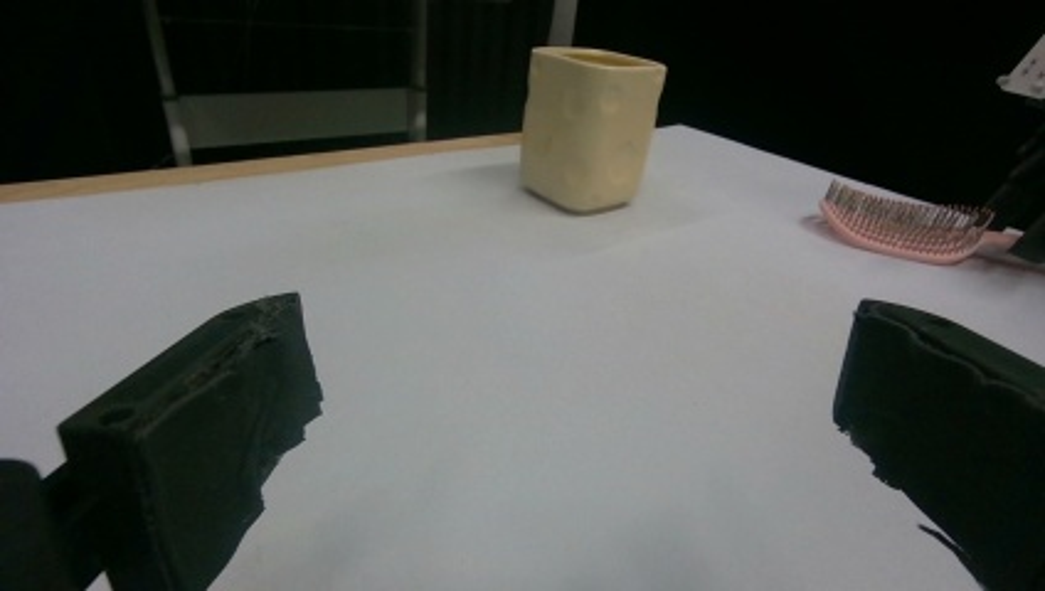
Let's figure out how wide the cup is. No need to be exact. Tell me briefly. Edge to edge, the cup spans 4 inches.
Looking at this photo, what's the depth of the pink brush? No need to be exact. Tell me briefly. Seen from the camera, the pink brush lies at a depth of 16 inches.
